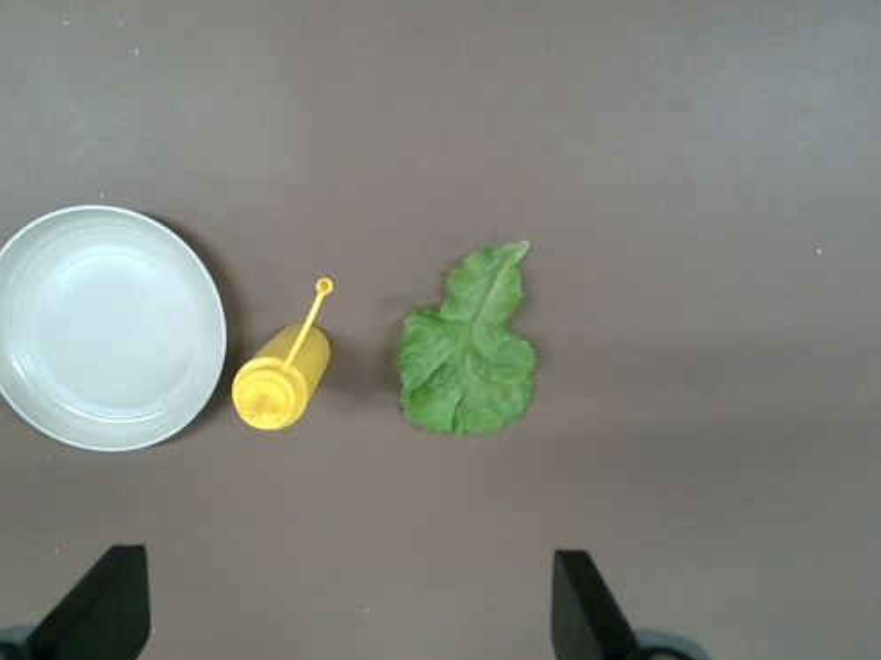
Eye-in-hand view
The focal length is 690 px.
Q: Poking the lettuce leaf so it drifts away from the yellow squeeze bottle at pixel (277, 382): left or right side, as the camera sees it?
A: Left
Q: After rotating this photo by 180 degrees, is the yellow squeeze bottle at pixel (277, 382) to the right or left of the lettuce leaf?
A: Right
